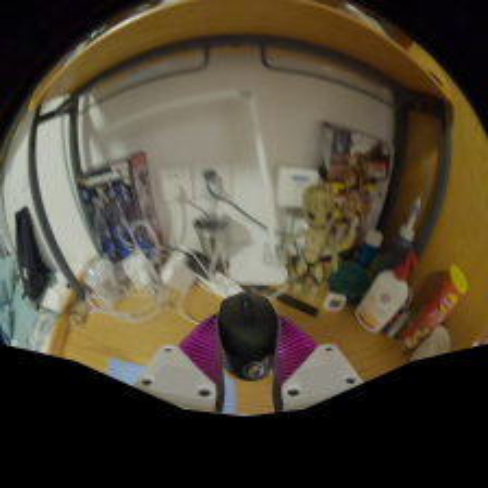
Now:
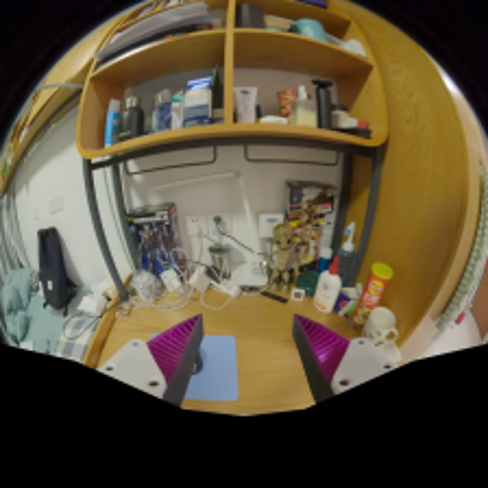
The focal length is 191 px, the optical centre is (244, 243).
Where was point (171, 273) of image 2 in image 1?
[137, 261]
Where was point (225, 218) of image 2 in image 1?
[221, 173]
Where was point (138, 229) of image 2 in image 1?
[91, 195]
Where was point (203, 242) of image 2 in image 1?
[187, 212]
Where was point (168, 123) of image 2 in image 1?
out of view
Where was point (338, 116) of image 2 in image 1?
out of view
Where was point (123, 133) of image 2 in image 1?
out of view
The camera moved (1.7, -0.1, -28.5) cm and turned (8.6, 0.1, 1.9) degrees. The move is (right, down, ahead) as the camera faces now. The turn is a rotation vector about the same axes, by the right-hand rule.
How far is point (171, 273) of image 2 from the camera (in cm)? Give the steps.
Match in image 1: (137, 261)
Lens distortion: too large to triangulate
Depth by eye ≈ 70.0 cm
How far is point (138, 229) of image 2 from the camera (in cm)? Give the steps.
Match in image 1: (91, 195)
Lens distortion: too large to triangulate
Depth by eye ≈ 64.6 cm
